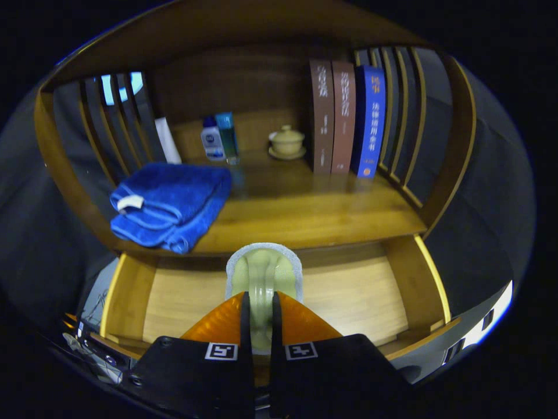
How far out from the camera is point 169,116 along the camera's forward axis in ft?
1.262

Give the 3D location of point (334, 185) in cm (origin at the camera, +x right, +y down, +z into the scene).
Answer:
(10.2, -5.0, 33.6)

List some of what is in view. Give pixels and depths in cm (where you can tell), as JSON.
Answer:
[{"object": "wooden countertop", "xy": [310, 218], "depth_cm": 27.4}, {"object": "saucer", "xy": [287, 157], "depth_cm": 40.7}, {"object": "open wooden drawer", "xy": [357, 294], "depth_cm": 28.6}, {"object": "slatted side panel", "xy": [409, 116]}, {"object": "folded blue towel", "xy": [168, 204], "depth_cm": 22.9}]

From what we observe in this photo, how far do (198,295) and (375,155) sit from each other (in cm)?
44.7

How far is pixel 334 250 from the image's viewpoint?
35.8 cm

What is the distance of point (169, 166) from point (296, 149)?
0.266 m

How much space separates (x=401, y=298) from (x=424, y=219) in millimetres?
173

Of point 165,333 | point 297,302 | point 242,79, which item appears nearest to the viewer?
point 297,302

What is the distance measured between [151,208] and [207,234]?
3.88 inches

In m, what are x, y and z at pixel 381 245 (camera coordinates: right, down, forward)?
(0.220, 0.085, 0.356)

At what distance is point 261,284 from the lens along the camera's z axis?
134mm

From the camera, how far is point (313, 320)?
0.089 meters

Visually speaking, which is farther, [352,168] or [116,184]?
[352,168]

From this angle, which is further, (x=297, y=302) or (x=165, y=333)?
(x=165, y=333)

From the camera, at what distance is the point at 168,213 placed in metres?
0.231

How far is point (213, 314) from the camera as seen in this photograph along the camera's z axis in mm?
93

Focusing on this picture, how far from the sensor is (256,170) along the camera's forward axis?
392mm

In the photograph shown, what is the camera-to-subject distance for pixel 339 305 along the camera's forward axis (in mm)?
273
